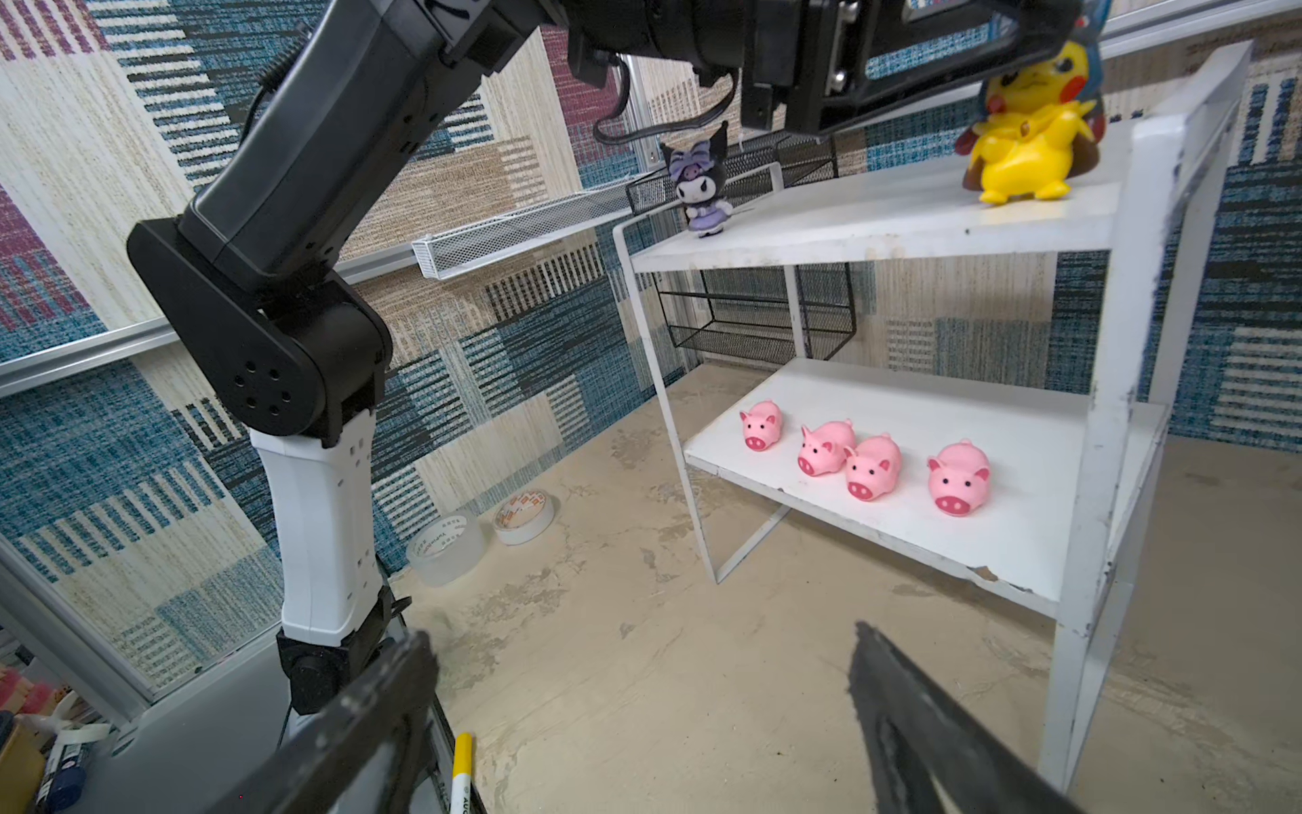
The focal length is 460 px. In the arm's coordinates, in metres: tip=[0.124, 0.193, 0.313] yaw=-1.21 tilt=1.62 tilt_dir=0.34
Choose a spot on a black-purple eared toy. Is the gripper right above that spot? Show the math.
Black-purple eared toy: pixel (700, 186)
Spot straight below the gripper: below the image
Gap right in the image ~ 0.065 m
Gap up in the image ~ 0.283 m
Image right, in the arm's axes = (cos(yaw), sin(yaw)) = (cos(-1.21), sin(-1.21)) = (0.353, -0.936)
Image up, in the arm's axes = (-sin(yaw), cos(yaw)) = (0.936, 0.353)
Move = gap right * image right + gap up * image up = 0.065 * (0.353, -0.936) + 0.283 * (0.936, 0.353) = (0.288, 0.039) m
Target = tip + move = (0.124, 0.193) + (0.288, 0.039) = (0.412, 0.232) m
Length of the move = sqrt(0.288**2 + 0.039**2) = 0.291 m
Lined up (within 0.02 m)? 0.291 >= 0.02, so no
